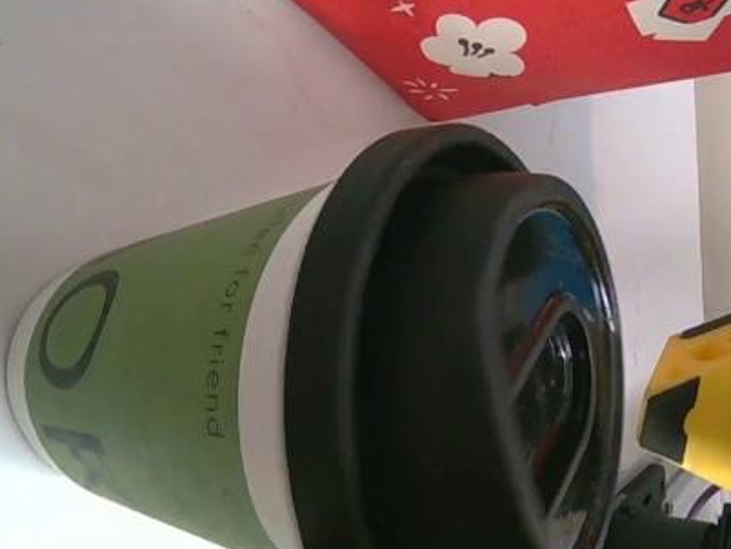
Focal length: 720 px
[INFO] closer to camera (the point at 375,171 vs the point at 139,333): the point at 375,171
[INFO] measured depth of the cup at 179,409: 4.3 inches
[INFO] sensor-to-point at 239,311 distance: 4.1 inches
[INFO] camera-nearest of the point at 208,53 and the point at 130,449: the point at 130,449
